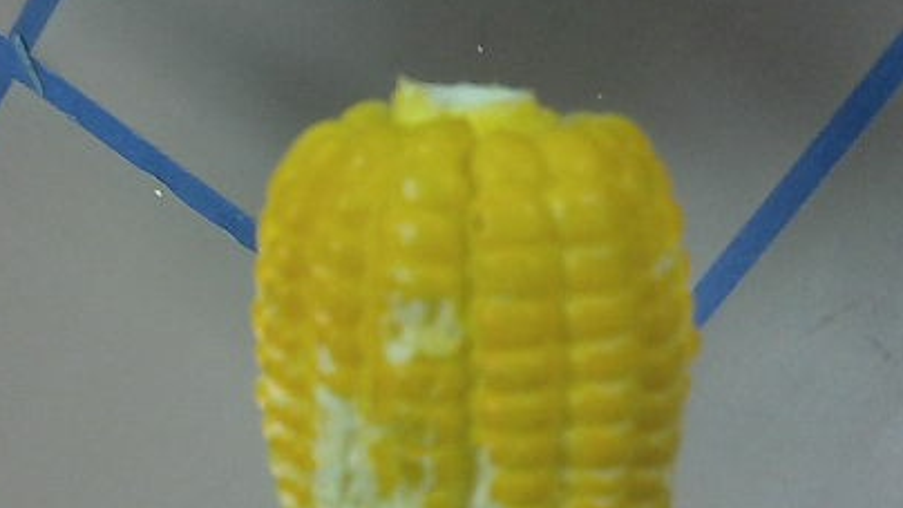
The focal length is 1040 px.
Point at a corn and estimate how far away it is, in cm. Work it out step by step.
Position in the image: (474, 339)
Opposite edges: (260, 402), (682, 402)
Size in the image = 682 − 260 = 422 px
True size ≈ 4.7 cm
Depth = focal length × true size / size in the image = 1040 × 4.7 / 422 = 11.6 cm
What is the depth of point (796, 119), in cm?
32.4
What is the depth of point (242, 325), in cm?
37.0
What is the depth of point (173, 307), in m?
0.37
